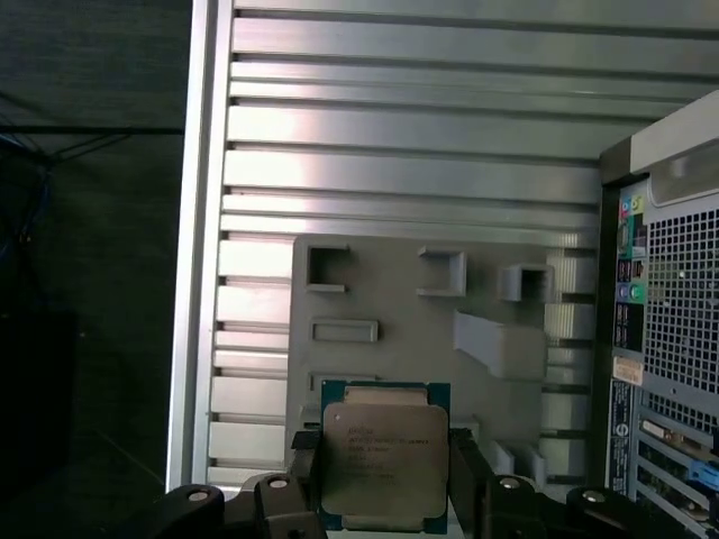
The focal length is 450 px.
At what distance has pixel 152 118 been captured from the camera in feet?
4.15

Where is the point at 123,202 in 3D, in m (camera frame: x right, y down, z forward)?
(-0.667, -0.204, 1.261)

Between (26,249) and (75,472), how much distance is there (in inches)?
25.15

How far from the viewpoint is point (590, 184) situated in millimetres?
391

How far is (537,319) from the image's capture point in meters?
0.38

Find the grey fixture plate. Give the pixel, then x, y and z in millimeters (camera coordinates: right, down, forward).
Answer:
(371, 303), at (12, 25, 383)

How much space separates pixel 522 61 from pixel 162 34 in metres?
1.24

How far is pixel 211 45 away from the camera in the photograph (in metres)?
0.40

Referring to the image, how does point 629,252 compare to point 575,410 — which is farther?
point 575,410

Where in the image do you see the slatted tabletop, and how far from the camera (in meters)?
(394, 170), 0.393 meters

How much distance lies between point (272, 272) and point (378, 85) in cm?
19.0

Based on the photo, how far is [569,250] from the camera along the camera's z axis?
1.282 feet

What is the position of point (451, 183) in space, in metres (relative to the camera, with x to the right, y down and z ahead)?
(0.082, -0.080, 0.392)

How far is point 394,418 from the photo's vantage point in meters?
0.15

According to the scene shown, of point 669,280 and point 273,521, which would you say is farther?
point 669,280

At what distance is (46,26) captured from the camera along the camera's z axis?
128.0 cm

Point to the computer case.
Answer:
[675, 336]

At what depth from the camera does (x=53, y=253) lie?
1259 millimetres

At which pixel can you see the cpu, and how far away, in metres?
(384, 455), 0.150 metres

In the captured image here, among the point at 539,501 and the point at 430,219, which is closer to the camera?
the point at 539,501

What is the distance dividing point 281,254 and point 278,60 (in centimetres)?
17.4
